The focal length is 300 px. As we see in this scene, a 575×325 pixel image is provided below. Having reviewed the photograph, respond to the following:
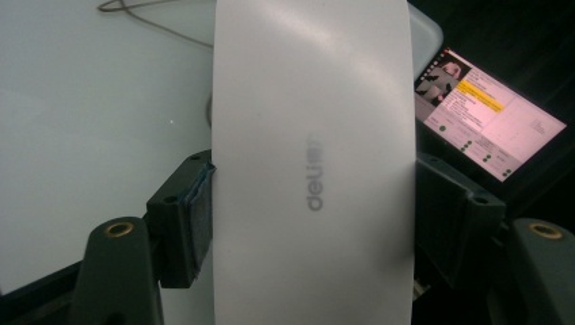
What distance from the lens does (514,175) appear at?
134.4cm

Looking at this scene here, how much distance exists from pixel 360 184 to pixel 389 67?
1.55 inches

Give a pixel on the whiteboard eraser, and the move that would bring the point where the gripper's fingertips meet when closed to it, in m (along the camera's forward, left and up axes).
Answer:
(312, 168), offset (-0.020, 0.001, 0.007)

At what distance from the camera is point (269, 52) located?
94mm

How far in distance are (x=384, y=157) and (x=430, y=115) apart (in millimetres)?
1585

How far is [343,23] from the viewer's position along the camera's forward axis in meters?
0.095

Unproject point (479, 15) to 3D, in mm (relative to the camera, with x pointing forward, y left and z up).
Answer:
(1799, -1191, 913)

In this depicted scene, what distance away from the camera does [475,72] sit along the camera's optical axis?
54.95 inches

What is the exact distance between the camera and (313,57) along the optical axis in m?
0.094

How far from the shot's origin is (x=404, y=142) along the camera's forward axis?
9.3cm

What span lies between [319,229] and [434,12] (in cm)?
226.7

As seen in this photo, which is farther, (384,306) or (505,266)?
(384,306)

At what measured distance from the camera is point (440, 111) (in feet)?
4.828

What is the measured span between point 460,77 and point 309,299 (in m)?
1.642

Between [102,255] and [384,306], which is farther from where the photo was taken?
[384,306]

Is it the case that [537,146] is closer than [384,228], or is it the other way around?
[384,228]

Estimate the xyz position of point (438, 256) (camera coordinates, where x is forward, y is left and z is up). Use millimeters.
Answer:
(83, -43, -26)

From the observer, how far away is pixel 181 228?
0.071m
